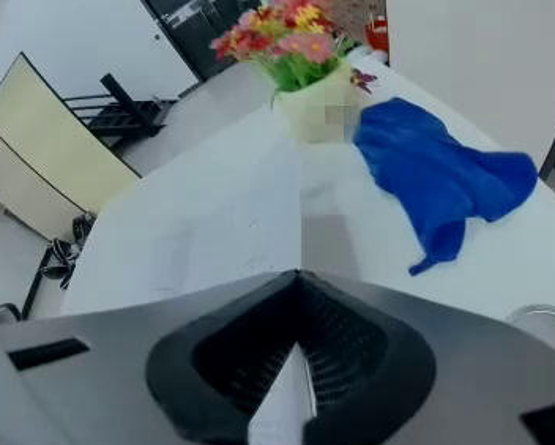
pixel [117, 0] behind the open book at [199, 224] (depth) (cm): 244.9
pixel [98, 93] to pixel [360, 191] depth separation (cm): 377.7
3D dist pixel [117, 0] to the open book at [199, 224] (cm): 553.5
farther from camera (pixel [404, 92] vs pixel [418, 59]): pixel [418, 59]
pixel [404, 92] ↔ pixel [98, 93] distance (cm): 604.4
